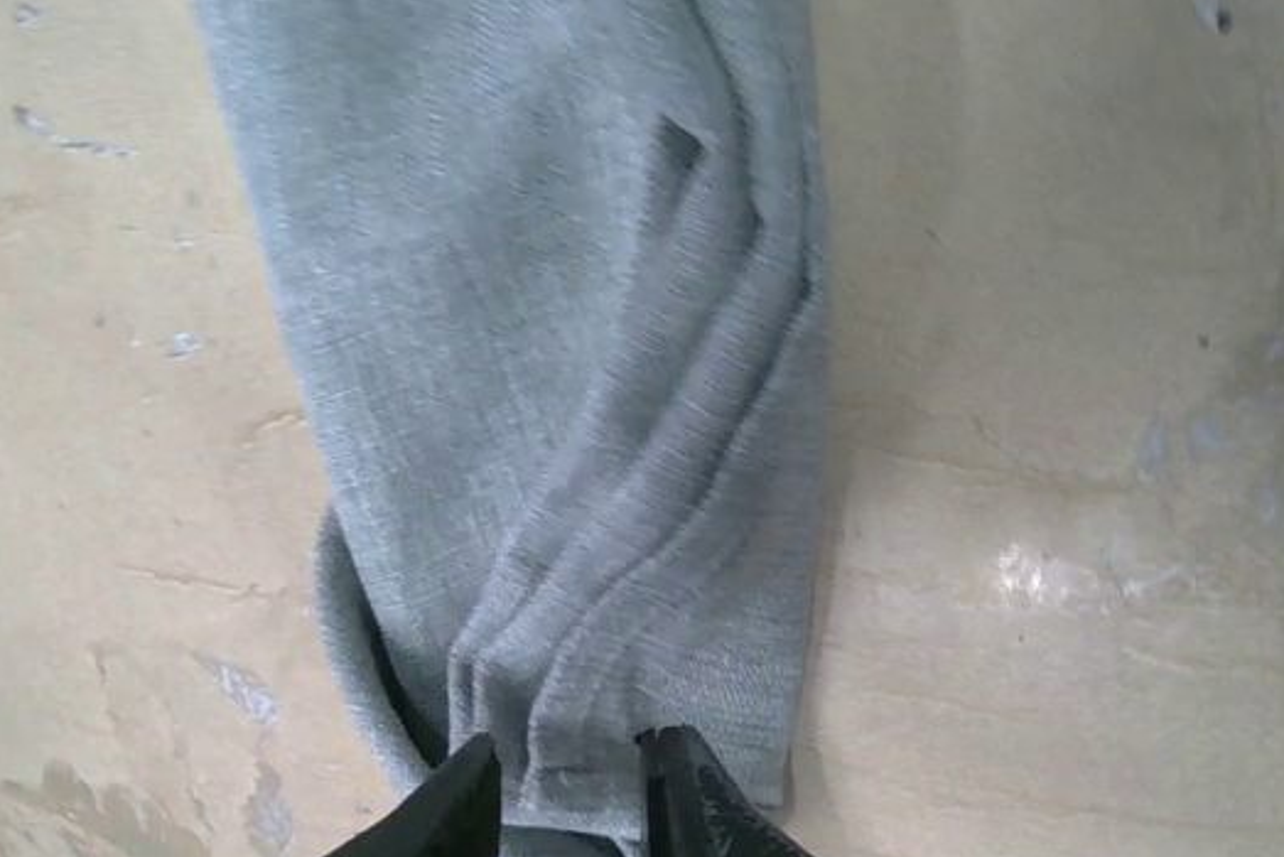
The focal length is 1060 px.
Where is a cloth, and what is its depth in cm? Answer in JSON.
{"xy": [521, 138], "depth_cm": 18.0}
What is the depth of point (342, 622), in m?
0.229
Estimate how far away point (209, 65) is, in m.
0.186
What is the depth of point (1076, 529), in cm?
18.5
